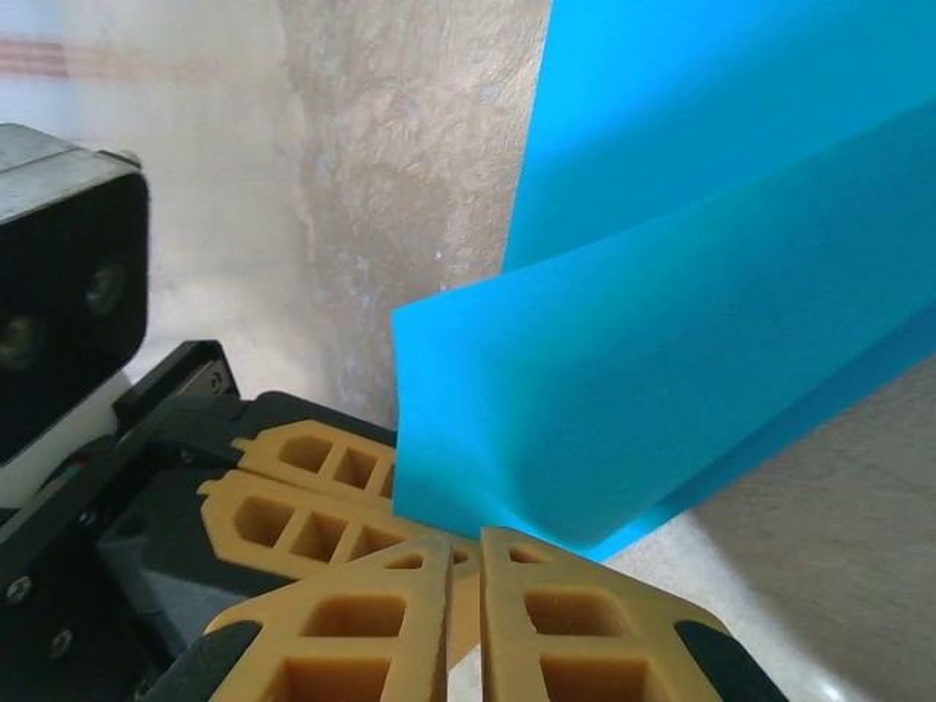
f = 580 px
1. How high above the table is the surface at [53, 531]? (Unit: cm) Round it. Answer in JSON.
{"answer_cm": 8}
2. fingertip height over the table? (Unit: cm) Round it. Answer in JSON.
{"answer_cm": 3}
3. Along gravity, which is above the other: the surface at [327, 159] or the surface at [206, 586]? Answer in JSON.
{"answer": "surface at [206, 586]"}
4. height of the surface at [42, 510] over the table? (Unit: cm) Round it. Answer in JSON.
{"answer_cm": 8}
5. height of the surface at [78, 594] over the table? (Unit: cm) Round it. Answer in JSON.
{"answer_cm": 8}
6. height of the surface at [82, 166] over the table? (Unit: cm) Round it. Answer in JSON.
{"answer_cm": 6}
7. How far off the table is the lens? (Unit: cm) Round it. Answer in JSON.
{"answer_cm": 8}
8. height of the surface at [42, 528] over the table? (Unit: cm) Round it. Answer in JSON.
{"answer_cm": 8}
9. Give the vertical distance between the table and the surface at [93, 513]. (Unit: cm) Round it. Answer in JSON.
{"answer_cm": 7}
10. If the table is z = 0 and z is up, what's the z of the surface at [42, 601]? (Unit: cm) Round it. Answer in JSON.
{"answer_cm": 8}
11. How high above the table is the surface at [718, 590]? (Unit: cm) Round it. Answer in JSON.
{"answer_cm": 0}
